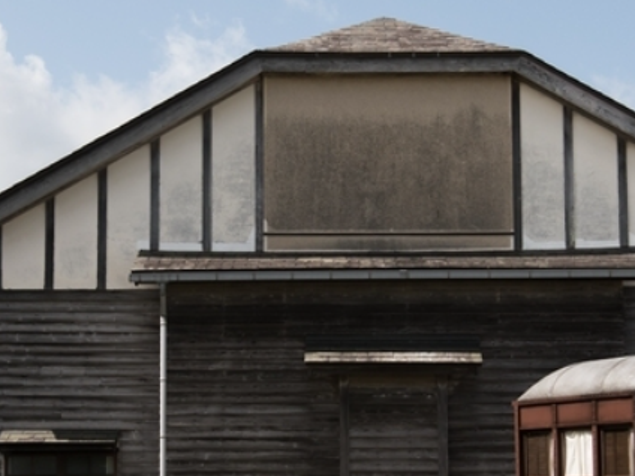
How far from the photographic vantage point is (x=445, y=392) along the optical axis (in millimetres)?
23112

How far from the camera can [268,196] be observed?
24037 mm

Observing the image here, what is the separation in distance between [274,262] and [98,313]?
2760mm

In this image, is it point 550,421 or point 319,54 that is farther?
point 319,54

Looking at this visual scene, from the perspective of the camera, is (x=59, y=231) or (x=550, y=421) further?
(x=59, y=231)

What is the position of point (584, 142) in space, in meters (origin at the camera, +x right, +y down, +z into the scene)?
(4.03, -1.44, 23.85)

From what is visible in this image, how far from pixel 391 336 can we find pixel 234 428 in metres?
2.69

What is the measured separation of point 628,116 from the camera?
23.6 m

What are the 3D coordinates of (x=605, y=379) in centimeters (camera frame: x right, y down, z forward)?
(351, 172, 1913)

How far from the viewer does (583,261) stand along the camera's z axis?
2323 centimetres

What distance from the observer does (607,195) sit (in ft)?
77.9

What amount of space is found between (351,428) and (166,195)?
14.7 feet

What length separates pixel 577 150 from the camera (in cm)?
2384

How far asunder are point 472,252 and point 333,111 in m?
3.03

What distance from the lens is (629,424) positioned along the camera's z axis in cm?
1835

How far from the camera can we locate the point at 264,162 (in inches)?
949

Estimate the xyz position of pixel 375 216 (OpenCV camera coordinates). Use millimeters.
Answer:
(870, -327, 23960)

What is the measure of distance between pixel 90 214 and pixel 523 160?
6544mm

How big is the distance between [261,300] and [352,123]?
10.0 feet

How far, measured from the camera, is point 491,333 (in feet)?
76.8
